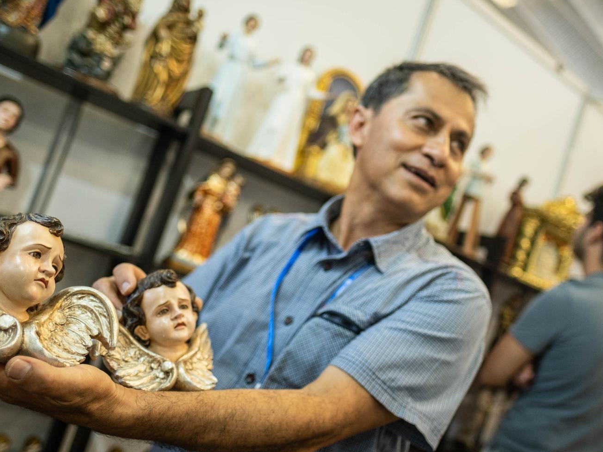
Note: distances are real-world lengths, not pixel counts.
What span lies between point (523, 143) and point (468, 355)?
114 inches

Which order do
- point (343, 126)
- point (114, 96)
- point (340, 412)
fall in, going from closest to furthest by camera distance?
point (340, 412)
point (114, 96)
point (343, 126)

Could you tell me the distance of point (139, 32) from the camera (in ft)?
7.62

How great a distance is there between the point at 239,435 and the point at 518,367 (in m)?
1.59

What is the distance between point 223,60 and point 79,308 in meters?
1.94

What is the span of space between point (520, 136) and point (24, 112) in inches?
110

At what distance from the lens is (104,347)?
75cm

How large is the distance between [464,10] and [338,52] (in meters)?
0.94

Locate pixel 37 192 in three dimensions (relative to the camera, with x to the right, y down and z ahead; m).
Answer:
(-0.92, -0.12, 2.18)

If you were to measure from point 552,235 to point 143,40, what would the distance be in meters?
2.59

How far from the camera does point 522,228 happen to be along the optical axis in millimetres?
3416

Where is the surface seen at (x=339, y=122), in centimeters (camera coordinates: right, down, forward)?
(17, -47, 271)

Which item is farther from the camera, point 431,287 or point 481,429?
point 481,429

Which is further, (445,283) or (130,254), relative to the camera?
(130,254)

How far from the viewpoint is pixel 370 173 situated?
4.44 ft

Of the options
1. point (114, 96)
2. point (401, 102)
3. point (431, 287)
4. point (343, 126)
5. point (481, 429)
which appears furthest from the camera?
point (481, 429)

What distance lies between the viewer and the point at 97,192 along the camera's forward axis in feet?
7.53

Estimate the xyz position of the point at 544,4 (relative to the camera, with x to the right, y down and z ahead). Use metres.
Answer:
(1.80, -1.64, 4.28)

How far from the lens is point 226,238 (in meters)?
2.58

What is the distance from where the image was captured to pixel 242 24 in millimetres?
2544

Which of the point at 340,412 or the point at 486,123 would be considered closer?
the point at 340,412

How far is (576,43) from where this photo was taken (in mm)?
4663

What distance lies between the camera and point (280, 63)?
2.64 meters
